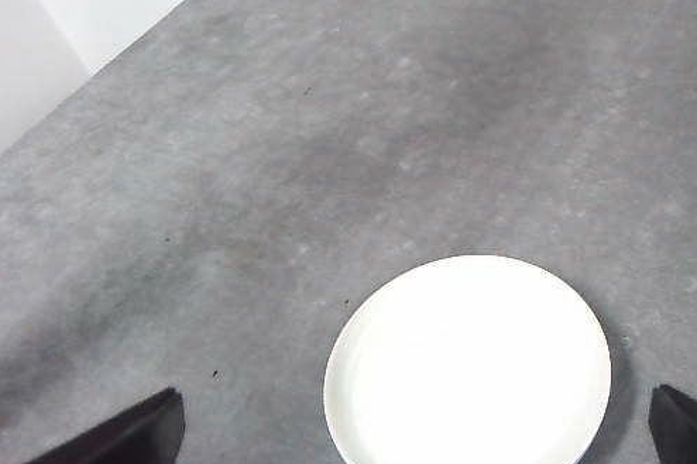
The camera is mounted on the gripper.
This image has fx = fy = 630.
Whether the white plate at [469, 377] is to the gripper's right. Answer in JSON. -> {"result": true}
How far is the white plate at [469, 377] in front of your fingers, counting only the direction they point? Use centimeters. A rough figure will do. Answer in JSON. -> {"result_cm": 30}
